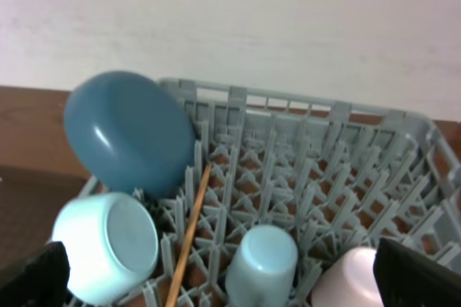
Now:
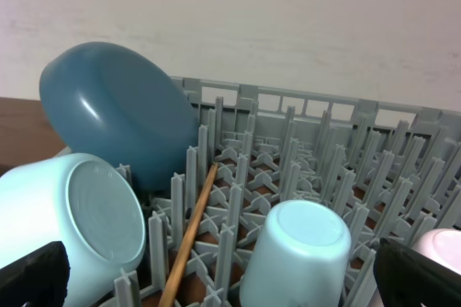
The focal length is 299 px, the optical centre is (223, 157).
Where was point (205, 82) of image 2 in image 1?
[199, 84]
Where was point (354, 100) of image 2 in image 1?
[331, 102]
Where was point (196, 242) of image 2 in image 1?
[194, 238]
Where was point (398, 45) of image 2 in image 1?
[378, 41]
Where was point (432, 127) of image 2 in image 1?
[396, 126]
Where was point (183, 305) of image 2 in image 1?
[186, 289]
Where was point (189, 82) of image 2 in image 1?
[185, 83]
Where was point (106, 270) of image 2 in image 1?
[133, 278]
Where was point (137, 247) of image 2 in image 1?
[152, 258]
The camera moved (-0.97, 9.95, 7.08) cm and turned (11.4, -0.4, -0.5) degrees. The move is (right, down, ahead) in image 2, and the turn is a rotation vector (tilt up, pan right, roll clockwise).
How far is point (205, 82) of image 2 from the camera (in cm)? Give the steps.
Match in image 1: (199, 84)
Lens distortion: small
Without the rotation = (199, 84) rotated by (-11.4, 0.4, 0.5) degrees = (202, 145)
Disparity in y = 145 - 82 = 63 px
Pixels from centre = 145 - 157 = -12 px
Depth = (focal length * move down - pixels from centre * move ahead) / disparity = (299 * 9.95 - (-12) * 7.08) / 63 = (2975.05 - (-84.96)) / 63 = 3060.01 / 63 = 48.6 cm
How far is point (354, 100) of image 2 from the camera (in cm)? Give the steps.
Match in image 1: (331, 102)
Lens distortion: small
Without the rotation = (331, 102) rotated by (-11.4, 0.4, 0.5) degrees = (332, 163)
Disparity in y = 163 - 100 = 63 px
Pixels from centre = 163 - 157 = 6 px
Depth = (focal length * move down - pixels from centre * move ahead) / disparity = (299 * 9.95 - 6 * 7.08) / 63 = (2975.05 - 42.48) / 63 = 2932.57 / 63 = 46.5 cm
